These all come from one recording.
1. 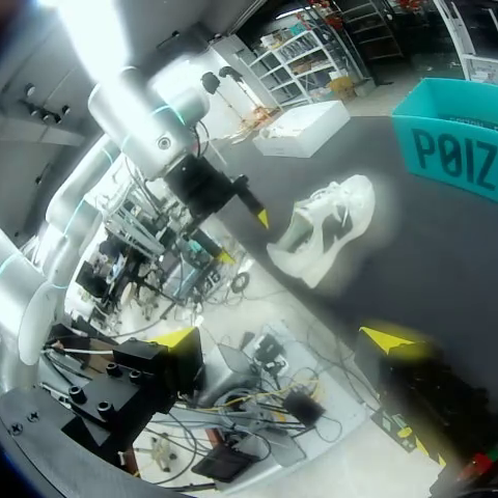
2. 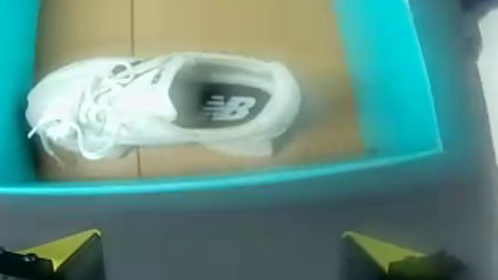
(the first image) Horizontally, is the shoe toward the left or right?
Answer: right
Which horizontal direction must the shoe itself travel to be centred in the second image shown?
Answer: right
